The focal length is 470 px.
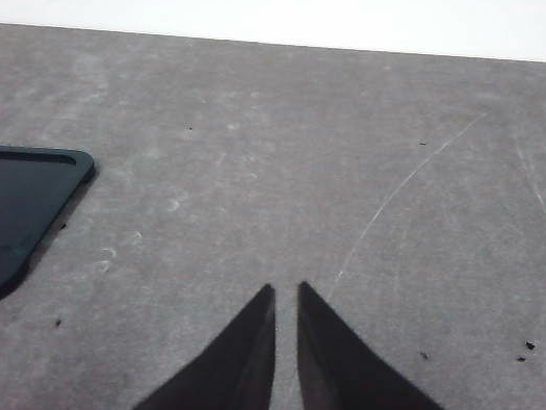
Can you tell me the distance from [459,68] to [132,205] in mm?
519

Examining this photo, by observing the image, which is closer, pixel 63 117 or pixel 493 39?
pixel 63 117

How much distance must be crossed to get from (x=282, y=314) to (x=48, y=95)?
0.371 m

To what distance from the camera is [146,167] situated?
1.283 feet

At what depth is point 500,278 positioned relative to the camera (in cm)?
30.6

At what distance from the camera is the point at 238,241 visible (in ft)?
1.052

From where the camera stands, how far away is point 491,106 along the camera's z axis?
0.545m

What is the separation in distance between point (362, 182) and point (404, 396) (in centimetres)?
32.7

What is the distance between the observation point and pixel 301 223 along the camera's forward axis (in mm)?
341

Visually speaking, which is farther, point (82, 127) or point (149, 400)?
point (82, 127)

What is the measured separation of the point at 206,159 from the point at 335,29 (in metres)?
0.381

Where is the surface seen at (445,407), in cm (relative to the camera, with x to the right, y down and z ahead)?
(8.4, 9.8, 23.0)

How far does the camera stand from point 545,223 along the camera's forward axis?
36.0 cm

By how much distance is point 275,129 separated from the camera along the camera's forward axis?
463 mm

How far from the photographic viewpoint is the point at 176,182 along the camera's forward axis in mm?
375

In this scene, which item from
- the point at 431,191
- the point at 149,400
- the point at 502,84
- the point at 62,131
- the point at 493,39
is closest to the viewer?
the point at 149,400

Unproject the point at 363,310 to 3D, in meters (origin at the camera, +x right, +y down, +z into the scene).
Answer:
(0.053, 0.062, 0.277)

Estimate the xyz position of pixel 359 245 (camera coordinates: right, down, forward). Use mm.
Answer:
(60, 28, 325)

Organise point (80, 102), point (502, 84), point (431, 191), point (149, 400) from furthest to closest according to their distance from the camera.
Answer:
point (502, 84) → point (80, 102) → point (431, 191) → point (149, 400)

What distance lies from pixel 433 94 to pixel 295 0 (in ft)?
0.800

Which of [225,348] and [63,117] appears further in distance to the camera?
[63,117]

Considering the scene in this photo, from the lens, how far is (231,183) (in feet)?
1.242

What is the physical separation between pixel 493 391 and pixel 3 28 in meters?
0.736
